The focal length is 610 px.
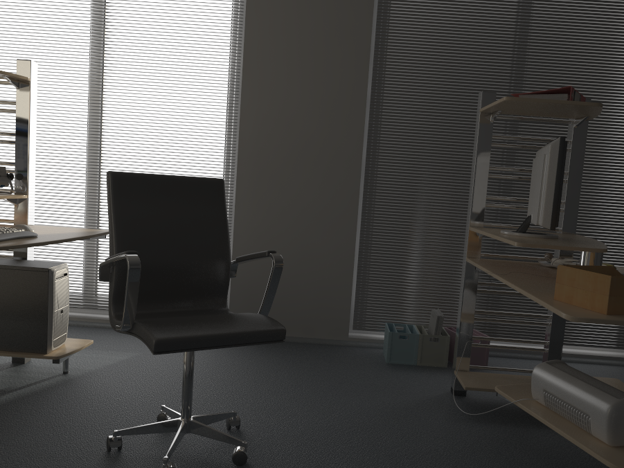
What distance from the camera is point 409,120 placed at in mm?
3982

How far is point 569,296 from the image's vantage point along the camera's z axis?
194 centimetres

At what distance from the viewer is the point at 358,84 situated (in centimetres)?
391

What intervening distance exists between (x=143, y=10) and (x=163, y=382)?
2.46 meters

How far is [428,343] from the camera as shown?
3.68 meters

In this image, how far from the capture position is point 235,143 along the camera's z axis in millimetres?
4106

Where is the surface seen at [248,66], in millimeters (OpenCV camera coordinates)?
(-399, -1063, 3921)

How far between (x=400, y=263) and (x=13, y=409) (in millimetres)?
2413

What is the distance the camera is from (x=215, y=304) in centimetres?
258

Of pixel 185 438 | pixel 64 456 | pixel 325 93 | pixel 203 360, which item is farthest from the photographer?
pixel 325 93

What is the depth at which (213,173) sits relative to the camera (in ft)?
13.3

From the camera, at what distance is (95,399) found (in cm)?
281

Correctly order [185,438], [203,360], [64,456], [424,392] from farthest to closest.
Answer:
1. [203,360]
2. [424,392]
3. [185,438]
4. [64,456]

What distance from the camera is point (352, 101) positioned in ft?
12.9

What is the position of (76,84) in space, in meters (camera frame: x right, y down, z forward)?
(-1.57, -1.00, 4.15)

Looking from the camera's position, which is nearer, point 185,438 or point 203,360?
point 185,438

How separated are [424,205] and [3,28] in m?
3.02

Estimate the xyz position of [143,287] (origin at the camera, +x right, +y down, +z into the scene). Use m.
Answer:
(-0.66, 0.21, 2.40)

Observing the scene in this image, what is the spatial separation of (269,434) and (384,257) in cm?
178

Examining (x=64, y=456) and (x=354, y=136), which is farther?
(x=354, y=136)

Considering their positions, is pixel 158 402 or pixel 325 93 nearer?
pixel 158 402

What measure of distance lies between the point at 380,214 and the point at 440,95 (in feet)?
2.81

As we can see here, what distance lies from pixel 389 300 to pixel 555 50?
1.92 m
